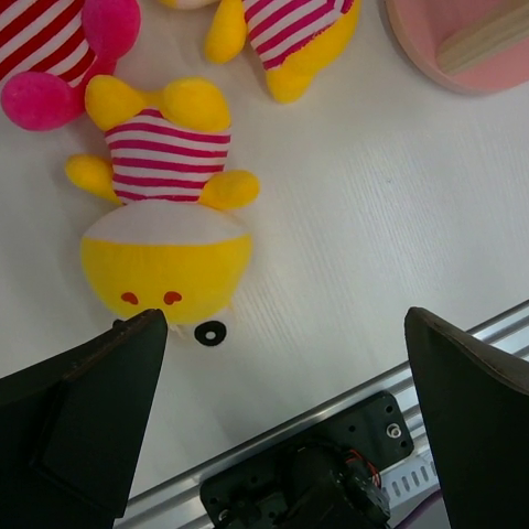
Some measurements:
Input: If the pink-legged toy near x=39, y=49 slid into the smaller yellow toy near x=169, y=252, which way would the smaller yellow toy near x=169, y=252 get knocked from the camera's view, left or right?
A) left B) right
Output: B
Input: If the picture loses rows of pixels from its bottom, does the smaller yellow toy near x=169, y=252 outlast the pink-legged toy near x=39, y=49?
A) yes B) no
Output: B
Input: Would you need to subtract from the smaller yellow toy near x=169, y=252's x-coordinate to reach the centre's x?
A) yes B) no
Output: B
